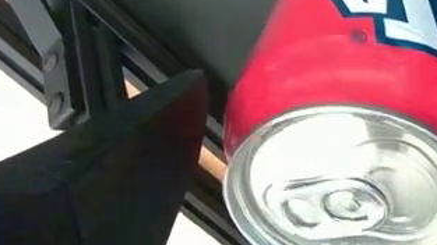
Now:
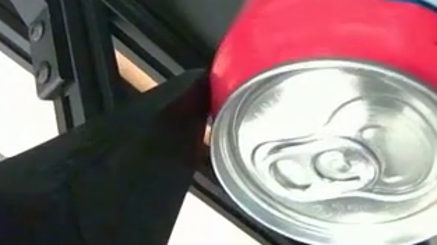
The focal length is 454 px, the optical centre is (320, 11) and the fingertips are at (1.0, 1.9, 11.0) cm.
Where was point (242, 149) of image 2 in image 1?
[254, 188]
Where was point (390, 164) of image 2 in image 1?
[397, 205]
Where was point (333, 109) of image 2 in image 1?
[342, 151]
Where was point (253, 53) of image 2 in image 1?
[267, 98]
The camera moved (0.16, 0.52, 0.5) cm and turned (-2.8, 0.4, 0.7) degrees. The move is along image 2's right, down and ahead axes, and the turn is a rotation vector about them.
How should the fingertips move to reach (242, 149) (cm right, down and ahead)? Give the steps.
In image 1: (254, 188)
Lens distortion: small
With the camera's turn undone = (254, 188) rotated by (2.8, -0.4, -0.7) degrees = (254, 164)
Shift in y = 164 − 149 = 15 px
Pixels from centre = 164 − 11 = 153 px
Depth = (focal length × move down − pixels from centre × move ahead) / shift = (454 × 0.52 − 153 × 0.5) / 15 = (236.08 − 76.5) / 15 = 159.58 / 15 = 10.6 cm
Right of the camera = (x − centre x) × depth / focal length = (242 − 320) × 10.6 / 454 = -1.8 cm
Down from the camera = (y − centre y) × depth / focal length = (149 − 11) × 10.6 / 454 = 3.2 cm
Offset = (right, down, depth) − fingertips = (-1.8, 3.2, 10.6) − (1.0, 1.9, 11.0) = (-2.8, 1.3, -0.4) cm
Would the fingertips close on that exact spot? maybe
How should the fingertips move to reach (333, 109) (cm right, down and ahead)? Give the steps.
In image 1: (342, 151)
Lens distortion: small
With the camera's turn undone = (342, 151) rotated by (2.8, -0.4, -0.7) degrees = (340, 127)
Shift in y = 127 − 109 = 18 px
Pixels from centre = 127 − 11 = 116 px
Depth = (focal length × move down − pixels from centre × move ahead) / shift = (454 × 0.52 − 116 × 0.5) / 18 = (236.08 − 58) / 18 = 178.08 / 18 = 9.9 cm
Right of the camera = (x − centre x) × depth / focal length = (333 − 320) × 9.9 / 454 = 0.3 cm
Down from the camera = (y − centre y) × depth / focal length = (109 − 11) × 9.9 / 454 = 2.1 cm
Offset = (right, down, depth) − fingertips = (0.3, 2.1, 9.9) − (1.0, 1.9, 11.0) = (-0.7, 0.2, -1.1) cm
Would the fingertips close on that exact spot? yes
